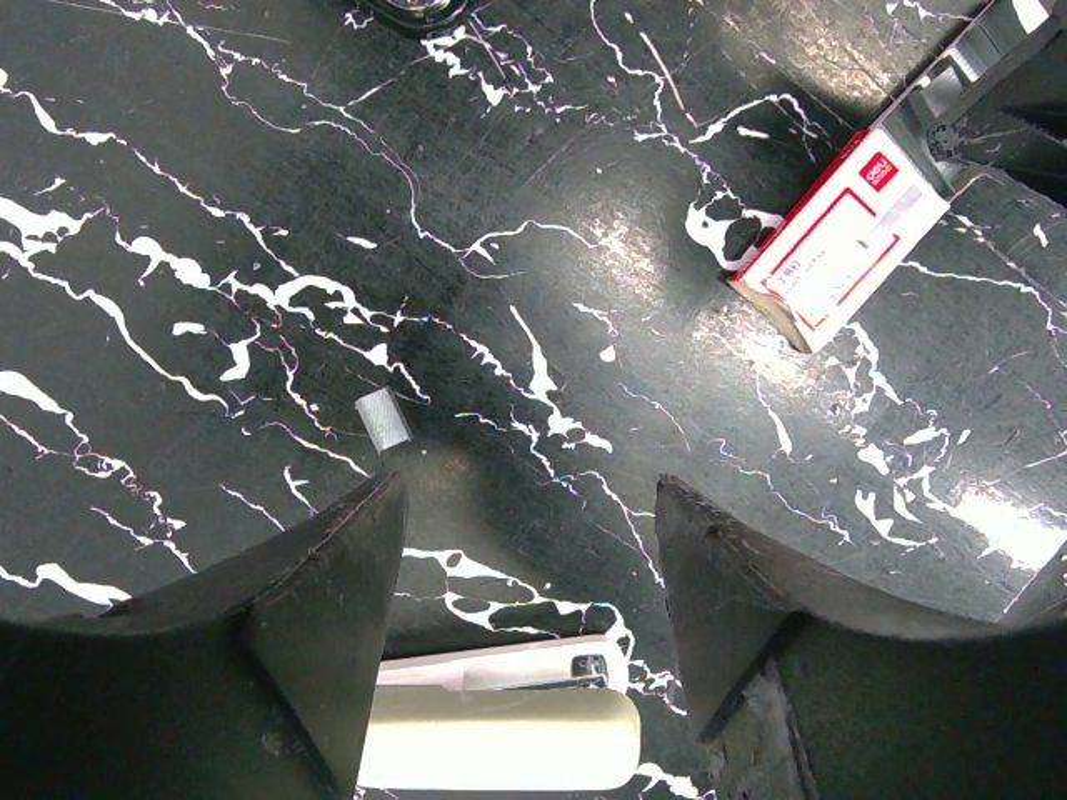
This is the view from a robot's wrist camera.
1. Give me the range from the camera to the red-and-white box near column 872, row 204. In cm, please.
Somewhere near 21.9 cm.
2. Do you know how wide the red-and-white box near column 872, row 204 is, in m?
Best guess: 0.039 m.
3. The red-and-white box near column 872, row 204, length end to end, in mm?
68 mm.
